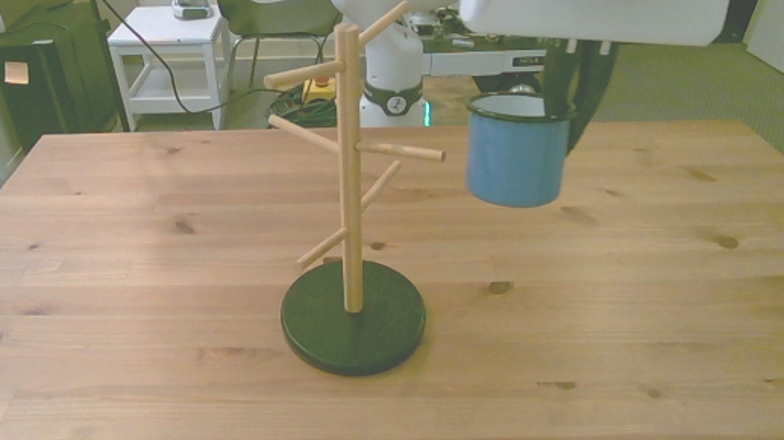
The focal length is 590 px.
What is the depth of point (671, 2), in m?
0.447
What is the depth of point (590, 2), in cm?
44.6
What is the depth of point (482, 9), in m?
0.445
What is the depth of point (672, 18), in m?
0.451
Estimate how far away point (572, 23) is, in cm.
45.2
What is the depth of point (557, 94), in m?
0.481
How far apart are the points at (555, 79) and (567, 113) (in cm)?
3.2
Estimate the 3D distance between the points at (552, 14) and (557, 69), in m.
0.047
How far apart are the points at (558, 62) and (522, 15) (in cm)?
5.4
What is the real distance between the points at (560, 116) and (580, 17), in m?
0.082
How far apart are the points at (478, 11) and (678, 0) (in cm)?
15.2
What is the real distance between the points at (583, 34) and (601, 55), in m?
0.028
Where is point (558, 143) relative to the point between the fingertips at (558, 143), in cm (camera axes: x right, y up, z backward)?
-0.5, -0.1, 1.2
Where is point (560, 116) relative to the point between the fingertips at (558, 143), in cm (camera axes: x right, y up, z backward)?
-0.8, 2.2, 2.2
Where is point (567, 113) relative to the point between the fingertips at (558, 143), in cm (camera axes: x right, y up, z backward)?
-0.2, 2.4, 2.3
